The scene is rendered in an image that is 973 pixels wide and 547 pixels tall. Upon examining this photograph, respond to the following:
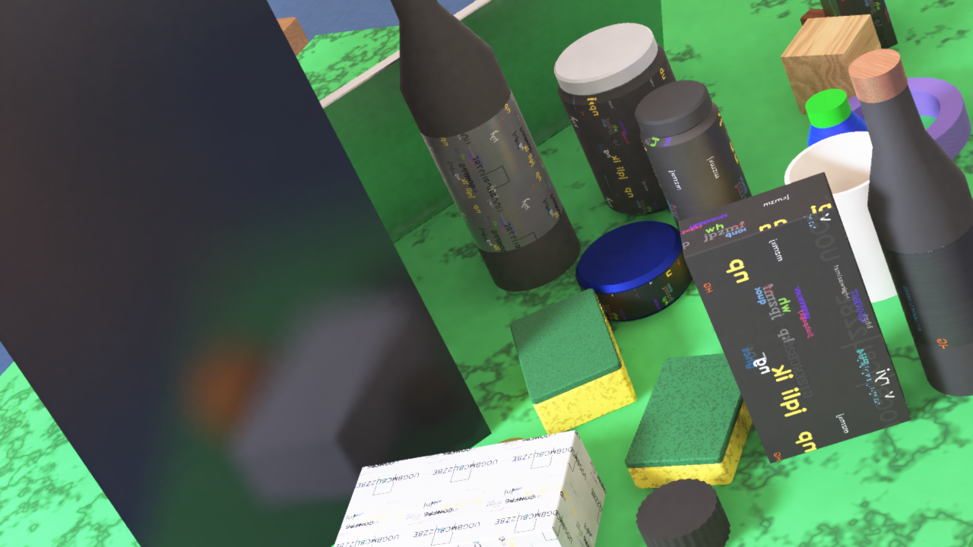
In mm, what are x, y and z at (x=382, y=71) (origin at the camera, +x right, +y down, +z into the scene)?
(-81, -157, 1421)

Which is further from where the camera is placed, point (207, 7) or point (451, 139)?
point (451, 139)

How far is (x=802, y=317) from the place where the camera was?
1.104m

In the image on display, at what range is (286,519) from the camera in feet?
4.113

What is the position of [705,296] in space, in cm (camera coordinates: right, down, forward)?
(13.1, 1.4, 109.6)

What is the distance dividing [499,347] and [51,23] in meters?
0.466

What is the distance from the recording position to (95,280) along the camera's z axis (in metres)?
1.133

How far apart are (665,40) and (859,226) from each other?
509 millimetres

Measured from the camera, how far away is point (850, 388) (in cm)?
113.3

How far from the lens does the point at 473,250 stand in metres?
1.525

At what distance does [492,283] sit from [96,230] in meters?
0.427

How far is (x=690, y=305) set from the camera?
134.0 centimetres

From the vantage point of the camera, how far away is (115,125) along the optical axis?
1106mm

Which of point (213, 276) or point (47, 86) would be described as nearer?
point (47, 86)

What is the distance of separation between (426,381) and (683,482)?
21.4 centimetres

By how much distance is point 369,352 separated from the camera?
4.071 feet

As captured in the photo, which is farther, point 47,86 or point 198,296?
point 198,296
